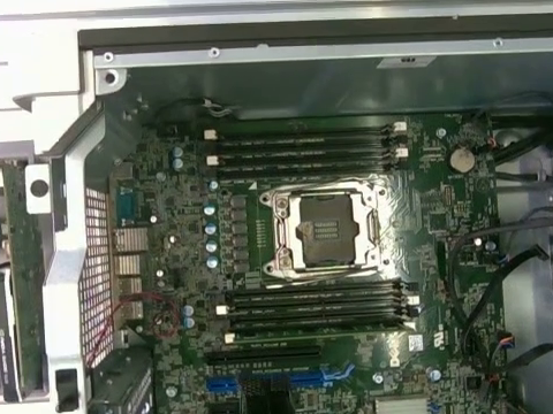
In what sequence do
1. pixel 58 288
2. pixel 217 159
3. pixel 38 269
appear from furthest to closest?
pixel 217 159, pixel 38 269, pixel 58 288

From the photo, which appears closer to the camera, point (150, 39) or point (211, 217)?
point (150, 39)

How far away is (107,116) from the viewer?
236mm

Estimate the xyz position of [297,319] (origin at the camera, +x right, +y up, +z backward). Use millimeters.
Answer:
(17, -91, -365)

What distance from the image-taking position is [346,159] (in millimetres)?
377

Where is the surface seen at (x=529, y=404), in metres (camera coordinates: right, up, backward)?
(0.218, -0.171, -0.398)

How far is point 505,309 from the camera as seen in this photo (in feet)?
1.309

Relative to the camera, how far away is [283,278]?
14.43 inches

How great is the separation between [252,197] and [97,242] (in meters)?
0.129

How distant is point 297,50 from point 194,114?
14.5cm

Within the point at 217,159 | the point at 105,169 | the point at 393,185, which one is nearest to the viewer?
the point at 105,169

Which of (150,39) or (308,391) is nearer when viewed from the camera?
(150,39)

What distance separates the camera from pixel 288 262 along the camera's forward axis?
1.199 feet

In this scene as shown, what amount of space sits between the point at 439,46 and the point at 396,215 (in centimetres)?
17.2

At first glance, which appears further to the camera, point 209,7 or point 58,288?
point 209,7

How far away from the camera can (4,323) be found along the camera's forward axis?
28.5 centimetres

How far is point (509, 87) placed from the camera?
33.0 centimetres

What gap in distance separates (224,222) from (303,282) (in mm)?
80

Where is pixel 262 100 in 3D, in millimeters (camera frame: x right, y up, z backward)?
(-11, 75, -326)

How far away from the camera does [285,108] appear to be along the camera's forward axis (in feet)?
1.154

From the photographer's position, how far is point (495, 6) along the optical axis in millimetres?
410

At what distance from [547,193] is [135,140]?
349 millimetres

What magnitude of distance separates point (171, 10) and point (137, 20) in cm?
2.9
